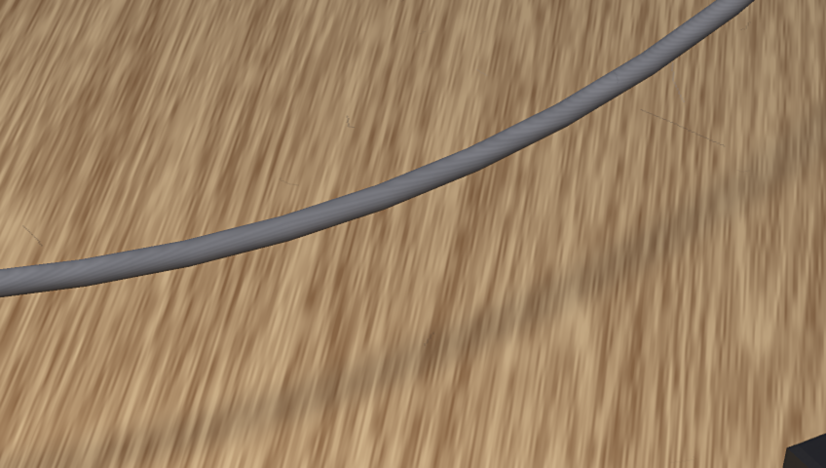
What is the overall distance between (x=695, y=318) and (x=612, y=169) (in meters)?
0.088

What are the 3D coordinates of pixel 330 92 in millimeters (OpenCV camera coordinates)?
(-30, -51, 924)

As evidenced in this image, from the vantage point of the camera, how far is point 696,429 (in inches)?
30.75

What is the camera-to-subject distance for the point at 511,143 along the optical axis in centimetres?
55.5

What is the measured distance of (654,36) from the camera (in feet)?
3.195

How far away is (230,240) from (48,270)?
0.135 feet

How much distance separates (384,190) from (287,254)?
0.299 metres

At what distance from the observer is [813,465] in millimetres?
749

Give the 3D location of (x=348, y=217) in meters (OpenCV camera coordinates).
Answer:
(-0.014, -0.003, 0.539)

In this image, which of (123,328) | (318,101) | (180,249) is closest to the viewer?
(180,249)

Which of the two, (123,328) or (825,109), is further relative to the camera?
(825,109)

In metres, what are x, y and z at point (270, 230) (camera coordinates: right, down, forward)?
(-0.030, -0.001, 0.530)

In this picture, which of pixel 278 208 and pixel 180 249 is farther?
pixel 278 208

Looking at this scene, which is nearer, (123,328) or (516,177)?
(123,328)

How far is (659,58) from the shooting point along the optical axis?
1.860 ft

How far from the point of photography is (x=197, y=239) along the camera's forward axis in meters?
0.523

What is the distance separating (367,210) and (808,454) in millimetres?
255

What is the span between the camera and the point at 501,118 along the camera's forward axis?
91.8cm

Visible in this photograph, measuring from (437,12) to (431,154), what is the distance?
3.92 inches

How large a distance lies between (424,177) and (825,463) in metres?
0.248

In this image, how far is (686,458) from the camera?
0.769 meters

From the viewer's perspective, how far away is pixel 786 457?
2.487ft

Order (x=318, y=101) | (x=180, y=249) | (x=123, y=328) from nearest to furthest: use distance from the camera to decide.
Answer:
(x=180, y=249) < (x=123, y=328) < (x=318, y=101)
